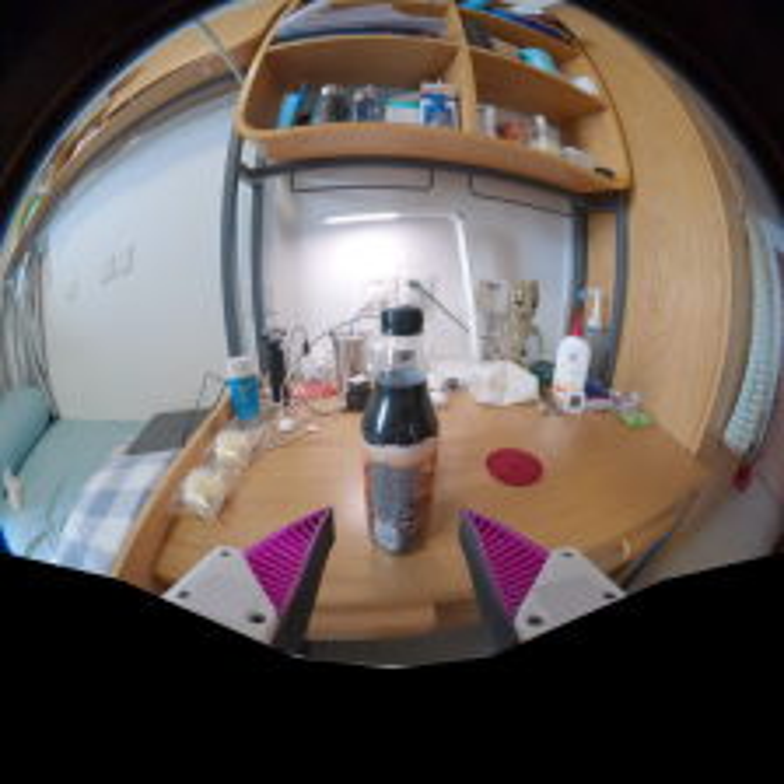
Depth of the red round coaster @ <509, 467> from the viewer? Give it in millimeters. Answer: 418
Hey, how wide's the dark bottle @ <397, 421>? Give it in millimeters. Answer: 57
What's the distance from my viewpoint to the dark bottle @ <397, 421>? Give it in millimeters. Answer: 227
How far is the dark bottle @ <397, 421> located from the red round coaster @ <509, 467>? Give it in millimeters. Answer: 269
